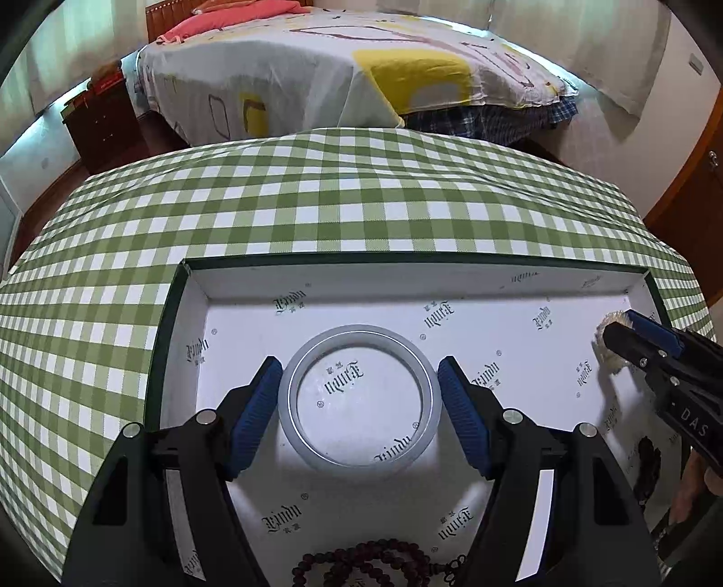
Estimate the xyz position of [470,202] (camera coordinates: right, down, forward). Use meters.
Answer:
(0.076, -0.062, 0.179)

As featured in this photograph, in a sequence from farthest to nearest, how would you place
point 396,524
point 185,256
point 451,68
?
point 451,68, point 185,256, point 396,524

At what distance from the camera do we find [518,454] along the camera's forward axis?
57 millimetres

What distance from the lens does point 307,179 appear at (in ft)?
0.639

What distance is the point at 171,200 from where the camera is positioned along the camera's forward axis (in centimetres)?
17.5

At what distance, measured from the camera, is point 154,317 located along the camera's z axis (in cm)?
13.0

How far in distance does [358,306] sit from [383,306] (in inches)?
0.50

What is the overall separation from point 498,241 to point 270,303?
149 mm

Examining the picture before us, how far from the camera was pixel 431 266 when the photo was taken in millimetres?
126

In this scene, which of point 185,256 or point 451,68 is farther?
point 451,68

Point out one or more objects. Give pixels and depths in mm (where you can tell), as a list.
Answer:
- shallow green-rimmed box (407, 259): 123 mm
- dark red bead bracelet (362, 565)
- pale grey-white bangle (359, 461)
- dark ornament (646, 461)

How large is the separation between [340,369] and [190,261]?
0.284 ft

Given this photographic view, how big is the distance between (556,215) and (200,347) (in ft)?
0.900

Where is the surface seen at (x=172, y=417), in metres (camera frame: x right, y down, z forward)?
(-0.080, 0.053, 0.088)

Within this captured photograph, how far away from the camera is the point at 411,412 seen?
0.117 m

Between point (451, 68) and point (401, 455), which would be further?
point (451, 68)

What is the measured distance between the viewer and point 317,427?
111 mm

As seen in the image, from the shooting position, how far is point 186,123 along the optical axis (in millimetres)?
659
